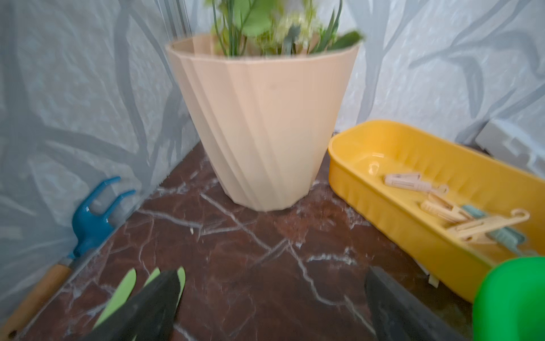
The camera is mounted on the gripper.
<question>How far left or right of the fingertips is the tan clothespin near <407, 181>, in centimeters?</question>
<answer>20.4 cm right</answer>
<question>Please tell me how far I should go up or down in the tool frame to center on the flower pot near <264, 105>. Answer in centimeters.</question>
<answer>6.2 cm up</answer>
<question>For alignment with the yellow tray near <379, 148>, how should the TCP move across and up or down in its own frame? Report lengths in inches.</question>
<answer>7.6 in right, 1.4 in down</answer>
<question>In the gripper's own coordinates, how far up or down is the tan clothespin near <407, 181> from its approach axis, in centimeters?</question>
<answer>5.6 cm down</answer>
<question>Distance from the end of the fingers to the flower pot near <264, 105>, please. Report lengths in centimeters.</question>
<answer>11.3 cm</answer>
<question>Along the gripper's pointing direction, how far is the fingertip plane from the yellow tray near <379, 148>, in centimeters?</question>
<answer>25.8 cm</answer>
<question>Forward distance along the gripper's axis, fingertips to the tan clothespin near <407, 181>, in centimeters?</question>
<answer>18.4 cm</answer>
